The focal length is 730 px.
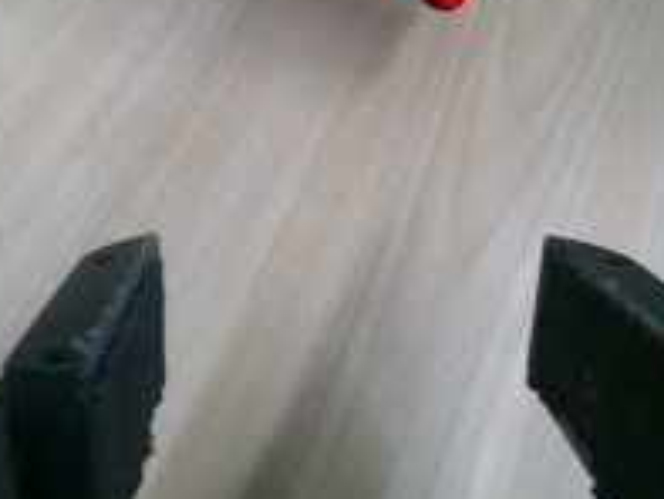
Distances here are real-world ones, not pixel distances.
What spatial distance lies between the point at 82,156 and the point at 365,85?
6.5 centimetres

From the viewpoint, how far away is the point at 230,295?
0.465 feet

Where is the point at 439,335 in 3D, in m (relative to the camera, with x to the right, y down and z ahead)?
(0.021, 0.017, 0.147)

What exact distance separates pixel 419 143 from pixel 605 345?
9.5 centimetres

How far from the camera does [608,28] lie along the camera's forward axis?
191 millimetres

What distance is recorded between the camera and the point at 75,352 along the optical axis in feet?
0.221

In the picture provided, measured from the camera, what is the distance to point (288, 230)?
0.491ft

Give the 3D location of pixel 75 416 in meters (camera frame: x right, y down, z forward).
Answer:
(-0.023, 0.015, 0.065)

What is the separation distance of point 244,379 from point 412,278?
0.041 metres

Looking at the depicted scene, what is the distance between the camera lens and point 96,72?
155 millimetres

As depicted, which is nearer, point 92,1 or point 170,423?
point 170,423

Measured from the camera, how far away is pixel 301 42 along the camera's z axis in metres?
0.169

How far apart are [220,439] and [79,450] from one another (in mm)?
67

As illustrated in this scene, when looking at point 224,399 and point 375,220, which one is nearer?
point 224,399

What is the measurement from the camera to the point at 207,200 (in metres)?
0.148

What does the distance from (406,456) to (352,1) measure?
106mm

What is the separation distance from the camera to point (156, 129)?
15.2cm

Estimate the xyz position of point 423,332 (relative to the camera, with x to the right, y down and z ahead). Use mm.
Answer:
(18, 16, 147)

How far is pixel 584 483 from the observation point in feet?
0.464

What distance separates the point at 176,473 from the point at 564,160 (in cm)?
10.9
